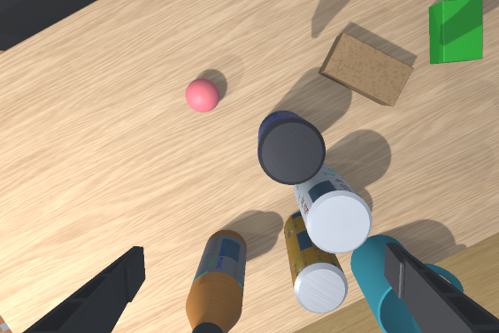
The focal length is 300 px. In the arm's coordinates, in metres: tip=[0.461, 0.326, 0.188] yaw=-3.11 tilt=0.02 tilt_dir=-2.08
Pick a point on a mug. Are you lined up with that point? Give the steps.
Mug: at (378, 287)
Going straight down, the gripper lands at: (262, 167)
Error right in the picture ≈ 0.130 m
Error up in the picture ≈ -0.149 m
Picture right, in the arm's axes = (cos(yaw), sin(yaw)) = (cos(-3.11), sin(-3.11)) = (-1.000, -0.032)
Picture up, in the arm's axes = (-sin(yaw), cos(yaw)) = (0.032, -1.000)
Move = error right × picture right + error up × picture up = 0.130 × (-1.000, -0.032) + (-0.149) × (0.032, -1.000) = (-0.135, 0.145) m
Goal = tip + move = (0.461, 0.326) + (-0.135, 0.145) = (0.326, 0.471) m
Distance to move = √((-0.135)² + 0.145²) = 0.198 m
Lined up (within 0.02 m)? 0.198 ≥ 0.02, so no
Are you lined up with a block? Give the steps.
Block: at (456, 31)
Going straight down, the gripper lands at: (262, 167)
Error right in the picture ≈ 0.238 m
Error up in the picture ≈ 0.143 m
Picture right, in the arm's axes = (cos(yaw), sin(yaw)) = (cos(-3.11), sin(-3.11)) = (-1.000, -0.032)
Picture up, in the arm's axes = (-sin(yaw), cos(yaw)) = (0.032, -1.000)
Move = error right × picture right + error up × picture up = 0.238 × (-1.000, -0.032) + 0.143 × (0.032, -1.000) = (-0.233, -0.151) m
Goal = tip + move = (0.461, 0.326) + (-0.233, -0.151) = (0.228, 0.175) m
Distance to move = √((-0.233)² + (-0.151)²) = 0.278 m
Lined up (within 0.02 m)? 0.278 ≥ 0.02, so no
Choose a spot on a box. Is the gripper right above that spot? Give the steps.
Box: at (365, 70)
Going straight down, the gripper lands at: (262, 167)
Error right in the picture ≈ 0.127 m
Error up in the picture ≈ 0.097 m
Picture right, in the arm's axes = (cos(yaw), sin(yaw)) = (cos(-3.11), sin(-3.11)) = (-1.000, -0.032)
Picture up, in the arm's axes = (-sin(yaw), cos(yaw)) = (0.032, -1.000)
Move = error right × picture right + error up × picture up = 0.127 × (-1.000, -0.032) + 0.097 × (0.032, -1.000) = (-0.124, -0.101) m
Goal = tip + move = (0.461, 0.326) + (-0.124, -0.101) = (0.337, 0.225) m
Distance to move = √((-0.124)² + (-0.101)²) = 0.160 m
Lined up (within 0.02 m)? 0.160 ≥ 0.02, so no
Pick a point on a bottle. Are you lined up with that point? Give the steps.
Bottle: at (216, 295)
Going straight down, the gripper lands at: (262, 167)
Error right in the picture ≈ -0.046 m
Error up in the picture ≈ -0.125 m
Picture right, in the arm's axes = (cos(yaw), sin(yaw)) = (cos(-3.11), sin(-3.11)) = (-1.000, -0.032)
Picture up, in the arm's axes = (-sin(yaw), cos(yaw)) = (0.032, -1.000)
Move = error right × picture right + error up × picture up = -0.046 × (-1.000, -0.032) + (-0.125) × (0.032, -1.000) = (0.042, 0.126) m
Goal = tip + move = (0.461, 0.326) + (0.042, 0.126) = (0.503, 0.452) m
Distance to move = √(0.042² + 0.126²) = 0.133 m
Lined up (within 0.02 m)? 0.133 ≥ 0.02, so no
